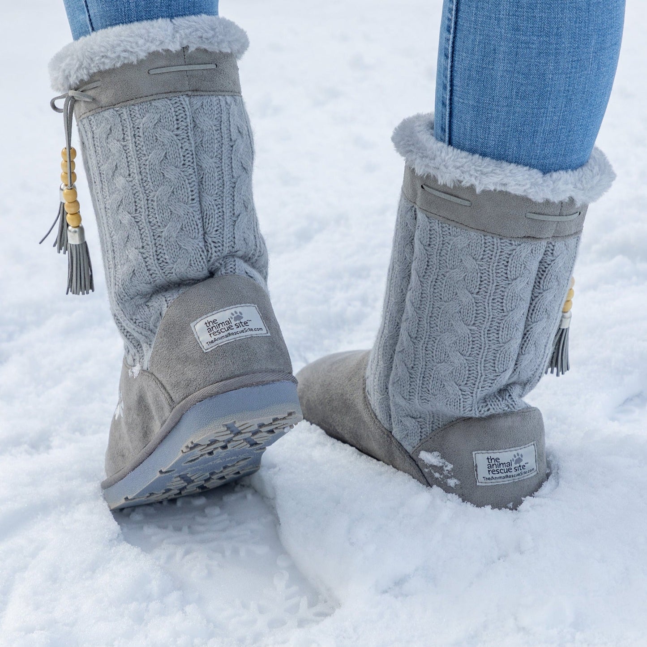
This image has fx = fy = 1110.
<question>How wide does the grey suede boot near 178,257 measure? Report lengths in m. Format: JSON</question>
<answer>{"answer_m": 0.104}</answer>
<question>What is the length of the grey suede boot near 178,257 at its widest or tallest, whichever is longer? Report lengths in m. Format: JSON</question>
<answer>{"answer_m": 0.303}</answer>
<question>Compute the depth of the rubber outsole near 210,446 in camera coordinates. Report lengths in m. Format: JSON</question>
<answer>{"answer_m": 0.713}</answer>
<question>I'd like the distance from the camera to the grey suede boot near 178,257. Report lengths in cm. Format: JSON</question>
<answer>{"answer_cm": 73.1}</answer>
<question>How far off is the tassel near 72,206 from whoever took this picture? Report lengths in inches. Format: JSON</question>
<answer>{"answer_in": 30.7}</answer>
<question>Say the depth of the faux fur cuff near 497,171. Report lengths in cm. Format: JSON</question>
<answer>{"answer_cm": 69.0}</answer>
